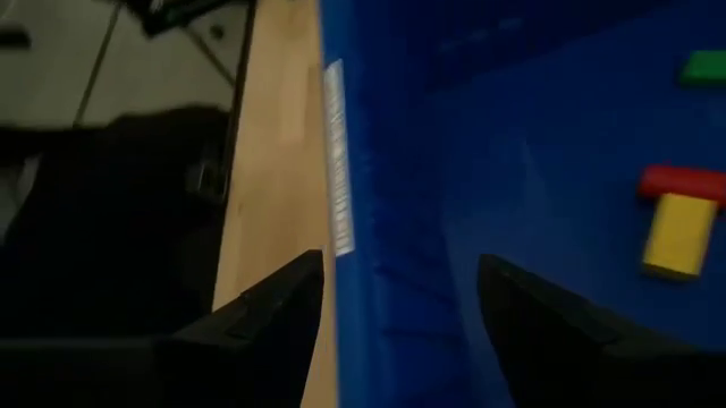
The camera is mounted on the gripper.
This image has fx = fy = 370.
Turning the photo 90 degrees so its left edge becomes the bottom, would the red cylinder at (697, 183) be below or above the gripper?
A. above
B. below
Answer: A.
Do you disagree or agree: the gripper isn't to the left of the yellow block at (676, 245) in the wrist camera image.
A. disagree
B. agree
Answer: A.
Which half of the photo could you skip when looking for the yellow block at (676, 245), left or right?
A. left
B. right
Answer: A.
